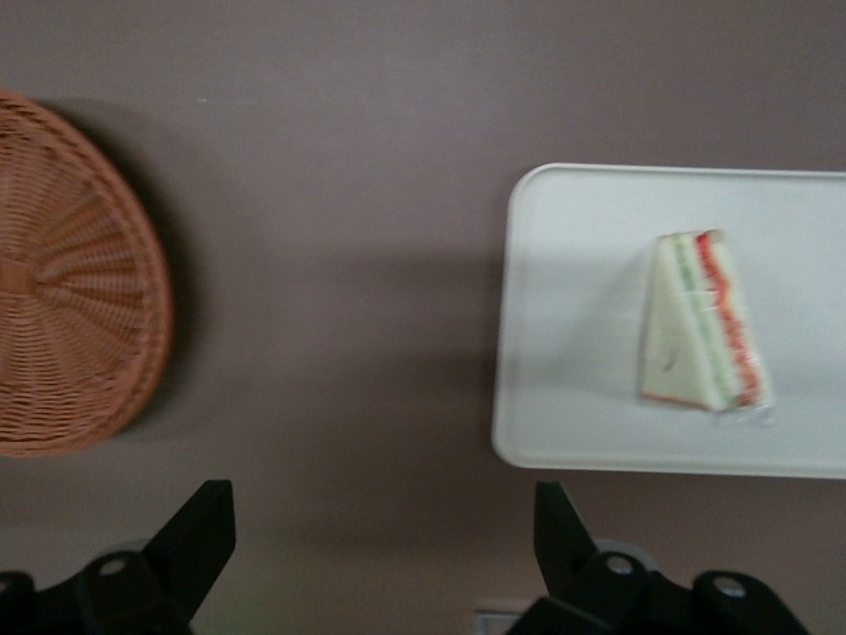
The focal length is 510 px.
Q1. From the hand camera, give the reddish-brown wicker basket at (66, 279)'s vertical offset from the gripper centerline. I need it in centimetres.
A1. up 4.5 centimeters

Q2. Fingertips: closer than 20 centimeters to the sandwich at (701, 336)? Answer yes or no.
A2. no

Q3. What left/right and up/down correction puts the cream tray at (582, 266) dead ahead of the jaws, in centimetres?
A3. right 14.1 centimeters; up 5.6 centimeters

Q4. how far is the cream tray at (582, 266) in front of gripper along the direction its pointing
I need it in centimetres.
A4. 26.8 centimeters

